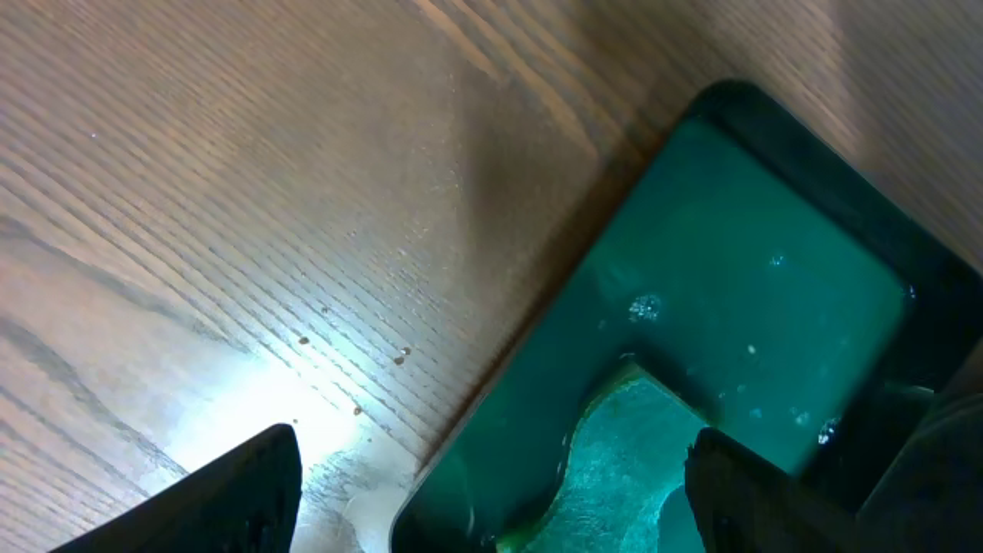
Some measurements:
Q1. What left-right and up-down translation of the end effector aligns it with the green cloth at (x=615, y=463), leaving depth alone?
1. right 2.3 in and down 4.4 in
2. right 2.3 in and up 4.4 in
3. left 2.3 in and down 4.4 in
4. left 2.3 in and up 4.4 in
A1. 1

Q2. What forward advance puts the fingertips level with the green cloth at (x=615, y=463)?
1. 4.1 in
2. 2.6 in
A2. 1

